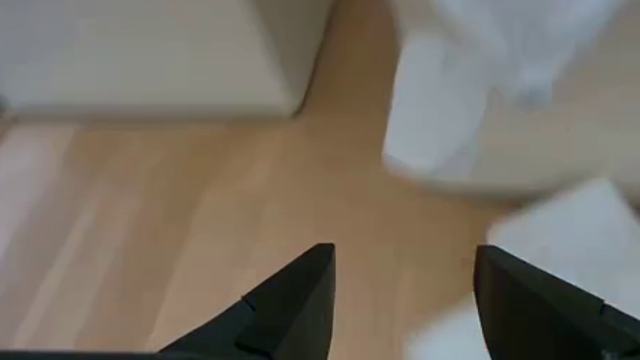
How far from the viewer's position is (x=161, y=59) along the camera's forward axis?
1.078 feet

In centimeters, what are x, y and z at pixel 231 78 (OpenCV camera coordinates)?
(-6.2, -7.1, 33.3)

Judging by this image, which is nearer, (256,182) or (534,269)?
(534,269)

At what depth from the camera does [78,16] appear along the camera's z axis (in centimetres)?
30.9

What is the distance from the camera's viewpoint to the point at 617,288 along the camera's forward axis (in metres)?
0.188

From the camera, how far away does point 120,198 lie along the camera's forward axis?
0.342m

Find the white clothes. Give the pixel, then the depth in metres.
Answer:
(575, 255), 0.205 metres

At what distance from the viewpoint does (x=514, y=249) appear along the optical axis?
219 mm

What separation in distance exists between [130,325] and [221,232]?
0.247ft

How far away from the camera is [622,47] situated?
18.4cm

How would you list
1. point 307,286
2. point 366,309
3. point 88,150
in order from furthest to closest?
point 88,150 → point 366,309 → point 307,286

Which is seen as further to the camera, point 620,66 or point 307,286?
point 620,66

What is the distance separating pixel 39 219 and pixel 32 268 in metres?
0.041

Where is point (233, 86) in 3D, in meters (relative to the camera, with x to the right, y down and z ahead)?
(-0.061, -0.067, 0.338)

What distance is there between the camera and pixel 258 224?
0.980ft

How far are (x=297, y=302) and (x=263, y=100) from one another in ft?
0.933

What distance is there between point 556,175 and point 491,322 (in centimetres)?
19.4

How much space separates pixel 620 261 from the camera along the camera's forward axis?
0.640ft
